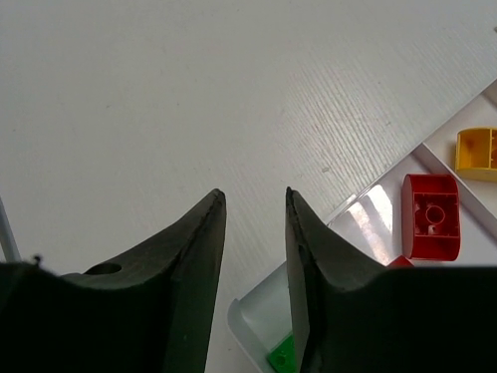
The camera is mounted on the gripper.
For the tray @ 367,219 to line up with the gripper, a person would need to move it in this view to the left.
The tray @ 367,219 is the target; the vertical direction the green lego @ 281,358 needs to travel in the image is up.
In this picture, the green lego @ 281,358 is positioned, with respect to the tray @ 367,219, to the left.
